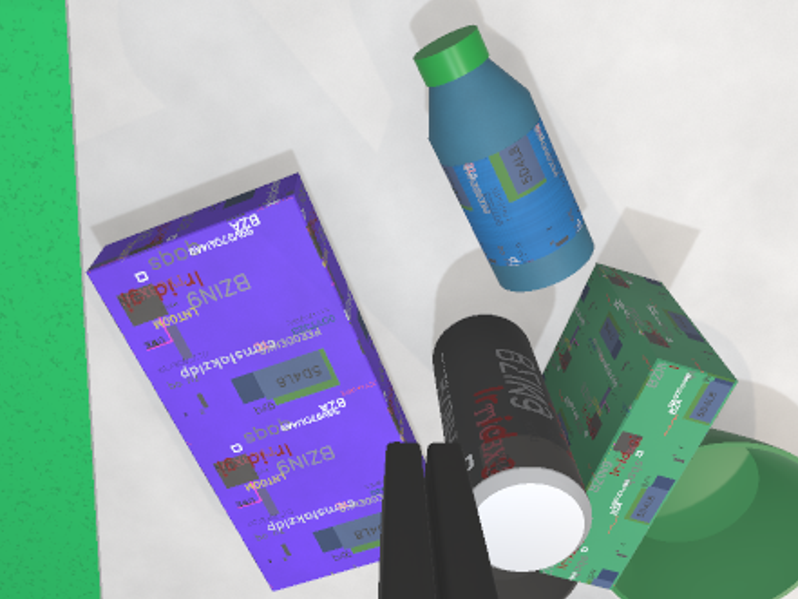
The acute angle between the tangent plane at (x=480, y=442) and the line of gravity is 0 deg.
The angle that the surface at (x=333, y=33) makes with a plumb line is 90 deg.
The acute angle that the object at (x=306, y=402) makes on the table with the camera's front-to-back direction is 15 deg.
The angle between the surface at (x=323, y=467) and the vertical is 90 deg.
